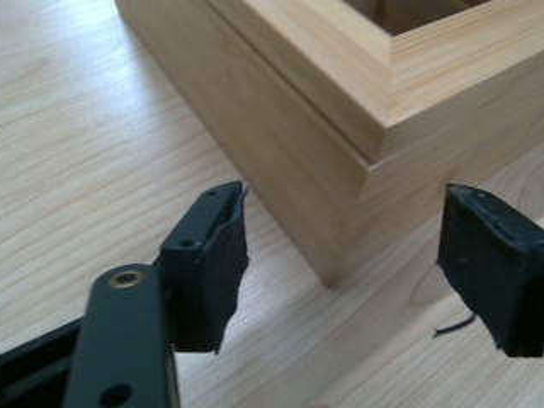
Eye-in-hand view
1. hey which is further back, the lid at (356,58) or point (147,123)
Point (147,123) sits farther back.
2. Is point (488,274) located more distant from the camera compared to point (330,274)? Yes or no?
No.
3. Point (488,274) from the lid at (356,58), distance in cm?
They're about 6.0 centimetres apart.
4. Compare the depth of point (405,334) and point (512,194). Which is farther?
Point (512,194) is farther.
